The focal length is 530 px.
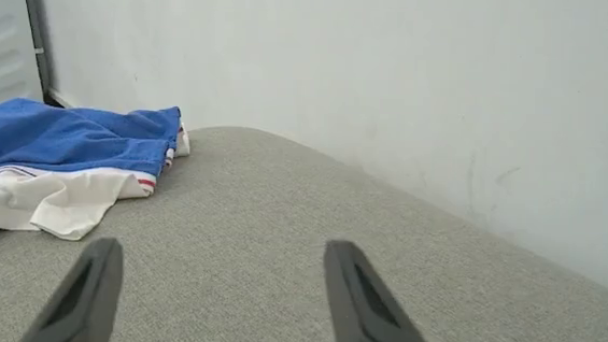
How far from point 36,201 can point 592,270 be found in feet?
1.61

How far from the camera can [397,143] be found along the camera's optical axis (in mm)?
655

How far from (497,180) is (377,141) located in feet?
0.52

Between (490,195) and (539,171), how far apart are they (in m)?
0.06

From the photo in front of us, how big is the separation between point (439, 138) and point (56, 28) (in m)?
1.28

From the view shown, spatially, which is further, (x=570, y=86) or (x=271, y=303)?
(x=570, y=86)

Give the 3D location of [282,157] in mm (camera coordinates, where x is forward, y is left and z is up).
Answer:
(557, 24, 14)

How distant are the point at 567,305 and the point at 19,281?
360 millimetres

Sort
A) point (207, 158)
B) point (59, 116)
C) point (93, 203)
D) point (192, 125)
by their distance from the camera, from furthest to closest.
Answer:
point (192, 125)
point (207, 158)
point (59, 116)
point (93, 203)

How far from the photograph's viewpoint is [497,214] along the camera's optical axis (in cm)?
58.0

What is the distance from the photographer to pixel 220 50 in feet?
2.89

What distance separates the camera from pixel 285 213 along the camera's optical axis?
0.43 metres

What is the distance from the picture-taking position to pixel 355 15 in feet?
2.13

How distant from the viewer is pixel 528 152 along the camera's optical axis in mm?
538

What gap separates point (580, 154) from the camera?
0.50 metres

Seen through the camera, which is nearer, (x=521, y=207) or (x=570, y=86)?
(x=570, y=86)

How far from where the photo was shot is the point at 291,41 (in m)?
0.74

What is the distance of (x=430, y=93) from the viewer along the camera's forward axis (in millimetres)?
601

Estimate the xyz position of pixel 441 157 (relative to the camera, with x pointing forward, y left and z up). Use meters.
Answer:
(0.615, -0.148, 0.014)

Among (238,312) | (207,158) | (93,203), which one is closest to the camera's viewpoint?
(238,312)

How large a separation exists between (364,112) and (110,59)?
795 millimetres

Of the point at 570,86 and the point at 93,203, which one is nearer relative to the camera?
the point at 93,203

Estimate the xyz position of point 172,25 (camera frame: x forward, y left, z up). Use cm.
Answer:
(96.7, 24.4, 27.0)
